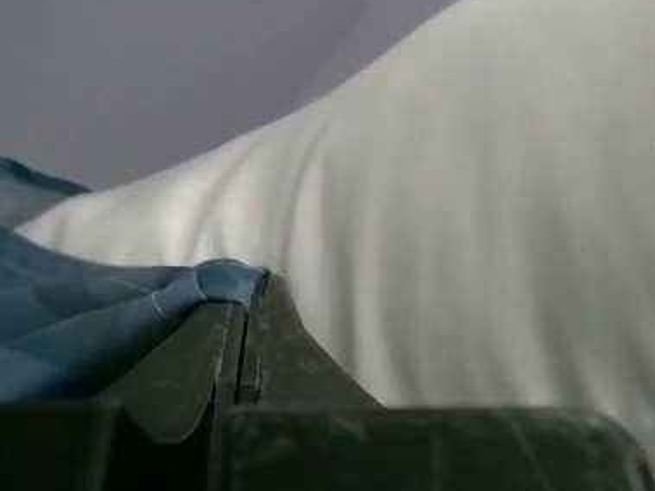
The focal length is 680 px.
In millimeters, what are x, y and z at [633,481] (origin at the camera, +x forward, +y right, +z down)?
(35, 15, 12)

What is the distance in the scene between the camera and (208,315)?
114 millimetres

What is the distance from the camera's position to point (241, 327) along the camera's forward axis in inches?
4.37

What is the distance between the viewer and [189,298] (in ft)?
0.411

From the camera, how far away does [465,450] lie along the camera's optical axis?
0.035 m

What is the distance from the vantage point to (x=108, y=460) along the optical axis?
0.128 feet

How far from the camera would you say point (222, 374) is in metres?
0.090

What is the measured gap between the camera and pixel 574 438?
0.117 feet

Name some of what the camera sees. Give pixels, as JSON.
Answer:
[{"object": "pillow", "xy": [553, 232]}]

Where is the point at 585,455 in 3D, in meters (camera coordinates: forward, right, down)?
(0.035, 0.013, 0.010)

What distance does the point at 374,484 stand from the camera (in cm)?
3.3
